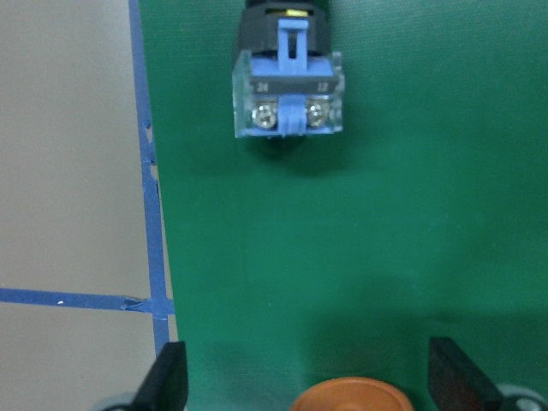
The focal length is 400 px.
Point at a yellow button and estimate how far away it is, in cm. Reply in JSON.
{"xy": [288, 82], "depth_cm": 12.9}
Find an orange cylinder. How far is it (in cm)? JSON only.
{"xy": [346, 396], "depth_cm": 16.2}
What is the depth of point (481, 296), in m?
0.150
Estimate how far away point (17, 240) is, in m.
0.254
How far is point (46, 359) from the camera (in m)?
0.266
